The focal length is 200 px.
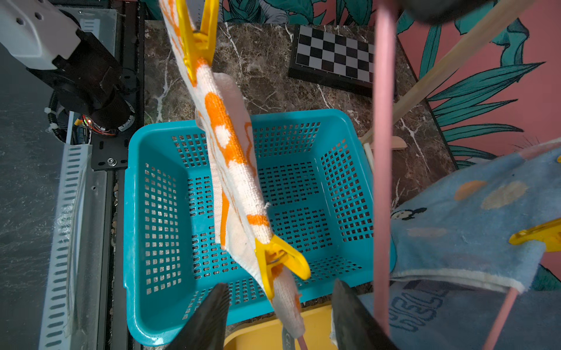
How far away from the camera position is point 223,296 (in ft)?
0.284

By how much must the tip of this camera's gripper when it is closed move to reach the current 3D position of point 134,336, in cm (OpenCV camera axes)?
(-15.0, 10.1, 10.9)

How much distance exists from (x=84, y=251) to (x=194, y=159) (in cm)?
21.7

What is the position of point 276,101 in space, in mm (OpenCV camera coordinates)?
(-2, -171, 460)

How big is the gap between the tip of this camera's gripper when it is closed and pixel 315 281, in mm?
196

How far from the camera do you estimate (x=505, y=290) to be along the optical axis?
14.8 centimetres

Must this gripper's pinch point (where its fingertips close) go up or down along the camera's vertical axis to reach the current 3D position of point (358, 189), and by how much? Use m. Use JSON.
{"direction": "up", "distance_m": 0.036}

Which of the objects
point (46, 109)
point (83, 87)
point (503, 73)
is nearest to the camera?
point (83, 87)

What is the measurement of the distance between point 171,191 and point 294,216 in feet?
0.728

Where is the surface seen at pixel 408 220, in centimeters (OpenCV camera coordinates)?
(21.6, 6.3, 32.5)

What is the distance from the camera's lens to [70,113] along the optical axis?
37.4 centimetres

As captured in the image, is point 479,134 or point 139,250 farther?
point 479,134

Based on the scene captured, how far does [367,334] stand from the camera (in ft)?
0.205

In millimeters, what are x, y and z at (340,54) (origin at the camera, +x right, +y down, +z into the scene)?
(160, -299, 500)

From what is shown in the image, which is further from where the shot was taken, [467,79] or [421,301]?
[467,79]

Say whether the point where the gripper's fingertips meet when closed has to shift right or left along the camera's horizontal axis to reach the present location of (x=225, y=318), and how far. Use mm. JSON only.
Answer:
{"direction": "left", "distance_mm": 25}

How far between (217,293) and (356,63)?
0.572m

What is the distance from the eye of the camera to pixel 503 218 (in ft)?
0.687

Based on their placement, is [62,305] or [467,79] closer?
[62,305]

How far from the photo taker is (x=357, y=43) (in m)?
0.523

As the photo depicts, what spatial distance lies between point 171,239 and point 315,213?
253 mm

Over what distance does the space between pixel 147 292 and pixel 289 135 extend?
29.5 centimetres

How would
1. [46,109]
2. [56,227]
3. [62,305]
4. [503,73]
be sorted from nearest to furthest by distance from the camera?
1. [62,305]
2. [56,227]
3. [46,109]
4. [503,73]

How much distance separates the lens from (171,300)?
26.4cm

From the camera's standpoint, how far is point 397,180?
1.459ft

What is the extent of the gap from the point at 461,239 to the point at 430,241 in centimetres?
2.8

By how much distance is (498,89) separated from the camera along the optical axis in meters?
0.423
